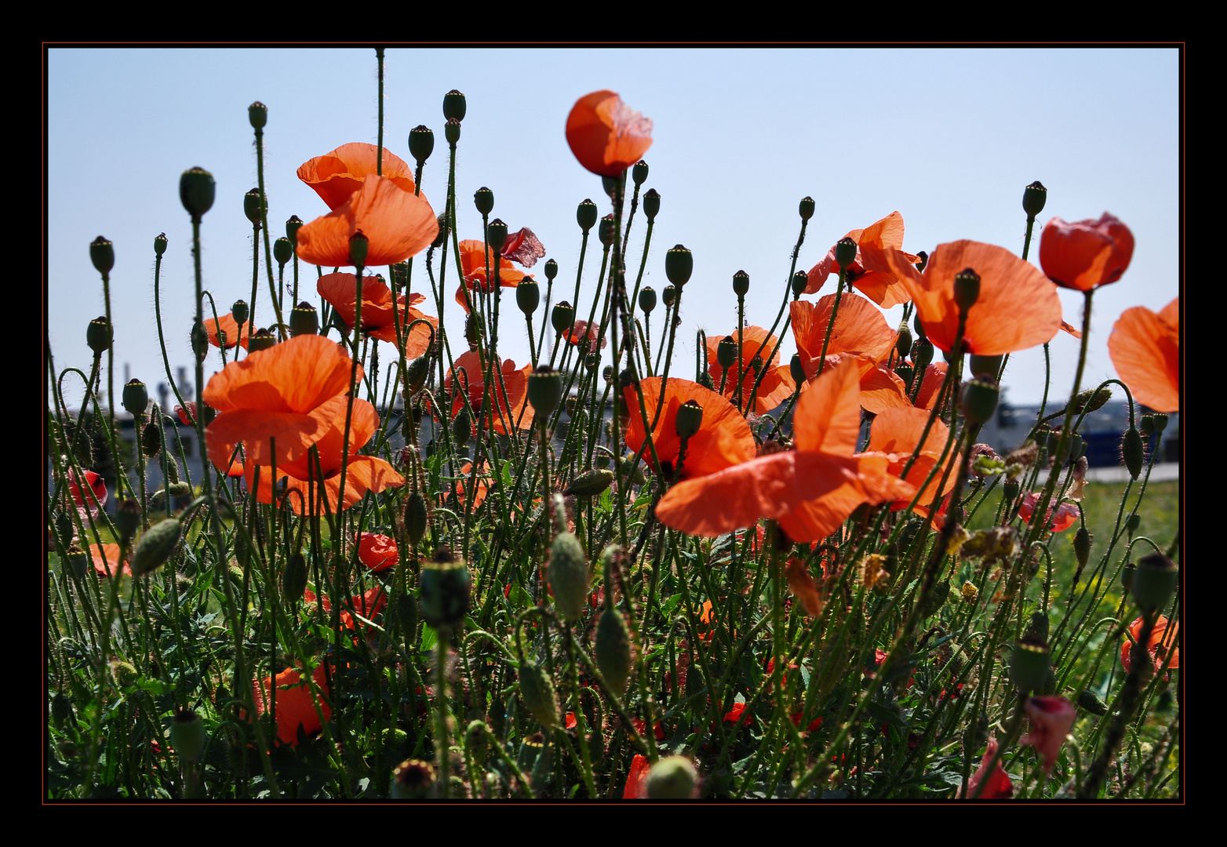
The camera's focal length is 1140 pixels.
nearer the camera, pixel x=1089, y=256 or pixel x=325, y=379 ... pixel x=1089, y=256
the orange poppy flower seen at x=794, y=474 camera range ... 0.278 m
camera range to the green seed pod seen at x=613, y=651 ... 0.277 m
pixel x=326, y=248 depth ... 0.377 m
pixel x=359, y=216 depth value ... 0.372 m
dist pixel x=326, y=248 to the green seed pod seen at x=613, y=651 ... 0.178 m
